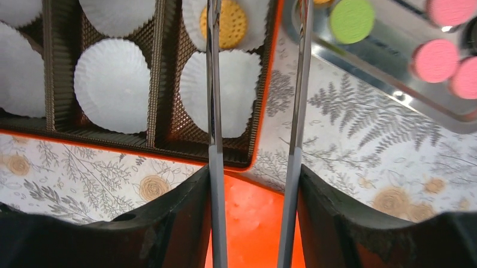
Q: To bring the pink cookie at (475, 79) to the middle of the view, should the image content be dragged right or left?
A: left
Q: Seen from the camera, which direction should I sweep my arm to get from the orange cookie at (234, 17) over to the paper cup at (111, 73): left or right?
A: left
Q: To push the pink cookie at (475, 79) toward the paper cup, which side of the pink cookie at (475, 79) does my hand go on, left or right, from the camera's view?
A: right
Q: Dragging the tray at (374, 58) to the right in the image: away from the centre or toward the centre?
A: away from the centre
